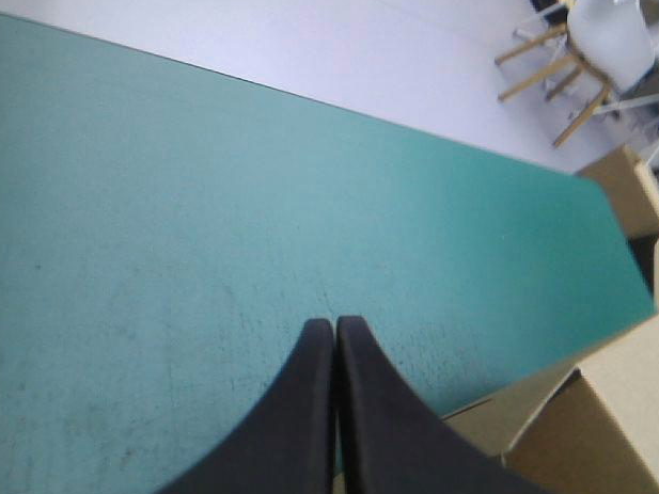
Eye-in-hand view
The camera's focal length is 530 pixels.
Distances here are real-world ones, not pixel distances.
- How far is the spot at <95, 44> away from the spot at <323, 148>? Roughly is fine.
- About 25 centimetres, straight-line.
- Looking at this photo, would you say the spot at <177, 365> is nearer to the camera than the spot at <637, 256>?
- Yep
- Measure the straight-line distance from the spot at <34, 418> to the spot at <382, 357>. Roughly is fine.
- Around 31 centimetres, point to point.
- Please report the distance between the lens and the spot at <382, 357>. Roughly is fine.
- It's roughly 10 centimetres from the lens.
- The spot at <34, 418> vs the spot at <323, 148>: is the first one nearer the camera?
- Yep
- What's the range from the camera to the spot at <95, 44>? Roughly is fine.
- Close to 49 centimetres.
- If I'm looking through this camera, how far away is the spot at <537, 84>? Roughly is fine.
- Roughly 373 centimetres from the viewpoint.
